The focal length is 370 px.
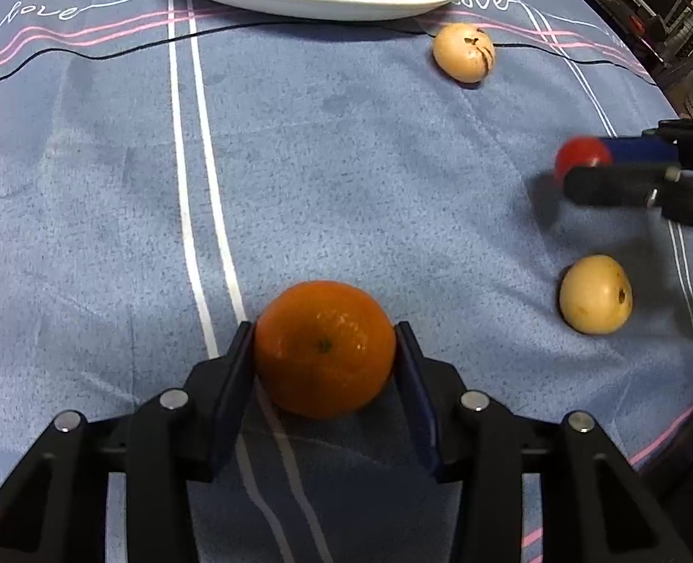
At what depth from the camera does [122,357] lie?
0.114m

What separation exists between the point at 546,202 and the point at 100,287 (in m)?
0.221

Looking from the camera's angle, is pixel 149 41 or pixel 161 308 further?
pixel 149 41

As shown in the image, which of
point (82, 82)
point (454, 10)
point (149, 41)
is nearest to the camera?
point (82, 82)

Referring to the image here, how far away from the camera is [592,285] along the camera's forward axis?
0.444ft

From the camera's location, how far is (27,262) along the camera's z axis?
11.2 centimetres

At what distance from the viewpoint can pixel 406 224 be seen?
0.158 meters

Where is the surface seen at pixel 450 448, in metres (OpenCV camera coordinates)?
(0.023, 0.037, 0.072)

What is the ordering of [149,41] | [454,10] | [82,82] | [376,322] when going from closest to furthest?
[376,322]
[82,82]
[149,41]
[454,10]

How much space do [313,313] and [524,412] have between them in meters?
0.103

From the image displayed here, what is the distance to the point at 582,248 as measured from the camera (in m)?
0.178

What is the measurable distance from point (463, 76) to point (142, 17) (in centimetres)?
21.1

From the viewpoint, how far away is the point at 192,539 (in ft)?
0.158

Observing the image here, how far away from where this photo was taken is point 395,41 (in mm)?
199

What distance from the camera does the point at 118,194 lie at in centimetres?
13.1

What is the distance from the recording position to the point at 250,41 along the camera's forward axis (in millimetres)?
175

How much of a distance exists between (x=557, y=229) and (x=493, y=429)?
14.8 centimetres

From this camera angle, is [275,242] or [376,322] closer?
[376,322]

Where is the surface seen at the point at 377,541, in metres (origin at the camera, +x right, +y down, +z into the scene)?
(0.013, 0.099, 0.114)

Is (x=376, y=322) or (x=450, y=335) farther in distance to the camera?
(x=450, y=335)

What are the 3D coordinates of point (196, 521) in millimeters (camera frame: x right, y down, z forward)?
(-50, 86, 102)

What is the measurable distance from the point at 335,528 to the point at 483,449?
0.079 meters

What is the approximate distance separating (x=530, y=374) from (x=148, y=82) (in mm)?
235
